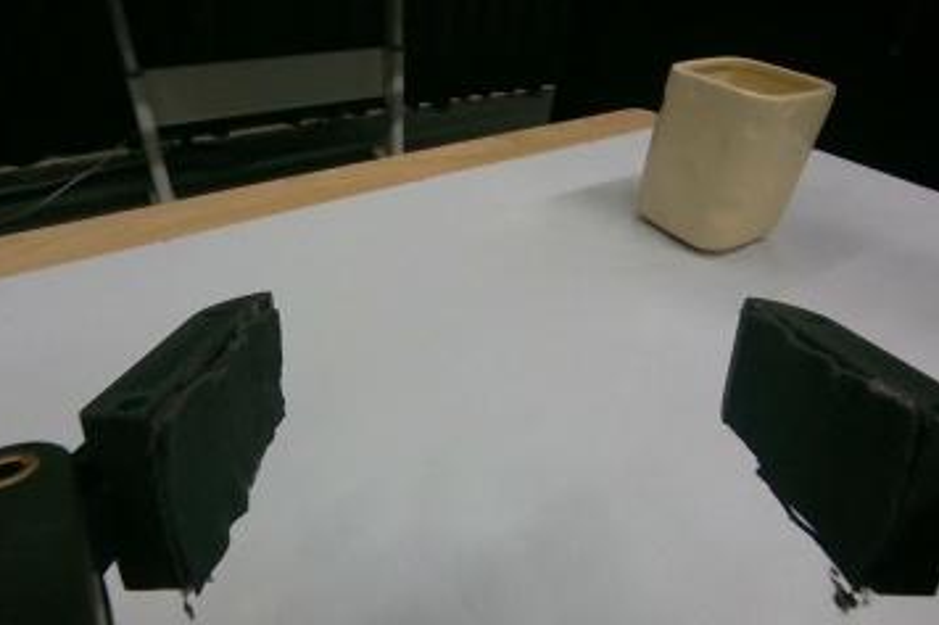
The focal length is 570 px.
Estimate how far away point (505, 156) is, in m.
0.575
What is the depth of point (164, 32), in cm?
169.0
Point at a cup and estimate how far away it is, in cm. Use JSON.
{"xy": [745, 109], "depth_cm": 33.9}
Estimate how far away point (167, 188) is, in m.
1.600
